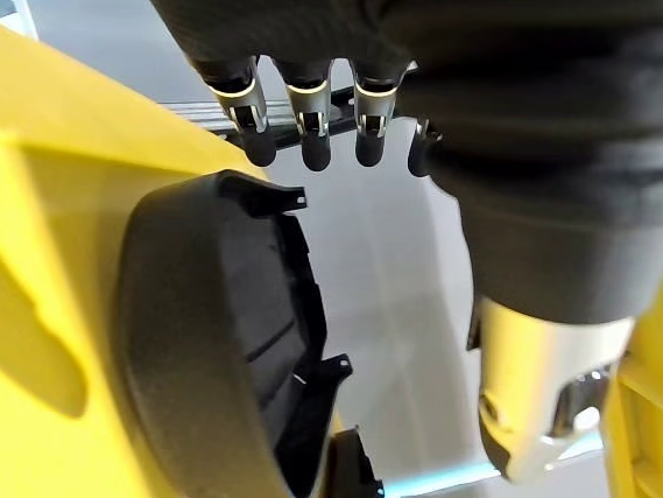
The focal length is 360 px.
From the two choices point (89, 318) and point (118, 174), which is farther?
point (118, 174)

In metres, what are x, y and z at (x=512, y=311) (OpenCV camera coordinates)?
(0.034, 0.012, 0.067)

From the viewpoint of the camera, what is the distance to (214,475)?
10.9 cm

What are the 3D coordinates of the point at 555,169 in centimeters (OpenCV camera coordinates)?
(3.1, -1.1, 5.0)

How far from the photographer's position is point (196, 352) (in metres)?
0.108

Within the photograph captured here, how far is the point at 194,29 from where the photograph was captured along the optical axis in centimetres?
9.1

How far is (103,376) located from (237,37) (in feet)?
0.318

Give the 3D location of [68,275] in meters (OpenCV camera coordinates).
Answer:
(-0.071, 0.007, 0.100)

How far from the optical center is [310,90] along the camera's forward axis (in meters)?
0.166

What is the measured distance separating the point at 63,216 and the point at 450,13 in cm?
10.8

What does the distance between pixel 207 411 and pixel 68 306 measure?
0.048m

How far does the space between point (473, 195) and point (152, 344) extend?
0.100 m

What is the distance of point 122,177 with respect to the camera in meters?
0.140

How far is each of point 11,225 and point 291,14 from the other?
80 mm

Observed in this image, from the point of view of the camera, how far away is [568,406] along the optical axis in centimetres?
7.4

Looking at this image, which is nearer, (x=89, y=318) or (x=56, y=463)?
(x=56, y=463)

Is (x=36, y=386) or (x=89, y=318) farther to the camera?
(x=89, y=318)

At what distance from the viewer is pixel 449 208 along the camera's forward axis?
730 mm

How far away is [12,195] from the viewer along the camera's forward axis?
89mm

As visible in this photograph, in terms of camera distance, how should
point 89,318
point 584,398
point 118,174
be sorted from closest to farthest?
point 584,398
point 89,318
point 118,174

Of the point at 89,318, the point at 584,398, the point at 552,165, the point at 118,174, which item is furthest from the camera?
the point at 118,174

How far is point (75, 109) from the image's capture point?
0.401ft

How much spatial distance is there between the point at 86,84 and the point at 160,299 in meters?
0.084
